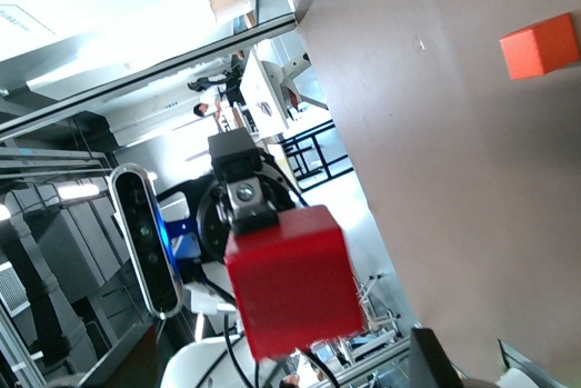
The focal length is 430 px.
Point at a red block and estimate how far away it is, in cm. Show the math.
Pixel: (543, 46)
Edges: (533, 25), (549, 71)
Size in pixels = sqrt((549 - 533)^2 + (71 - 25)^2) = 49 px
True size: about 4.9 cm
Distance from the camera = focal length * true size / size in pixels = 430 * 4.9 / 49 = 43.0 cm
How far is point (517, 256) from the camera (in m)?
0.700
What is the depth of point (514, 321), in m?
0.797
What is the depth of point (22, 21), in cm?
257.4
